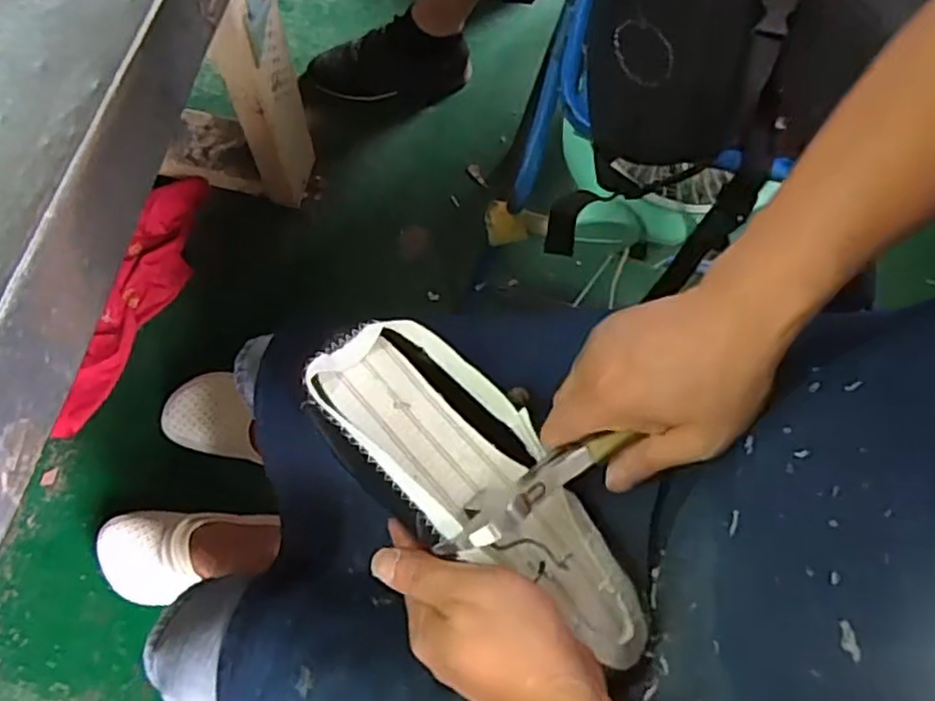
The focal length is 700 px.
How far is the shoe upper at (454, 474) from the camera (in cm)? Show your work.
Edge pixels: (329, 341), (646, 642)
Physical size ≈ 24.7 cm
Size in pixels = √((646 - 329)² + (642 - 341)²) = 437 px
Depth = focal length × physical size / size in pixels = 700 × 24.7 / 437 = 39.6 cm
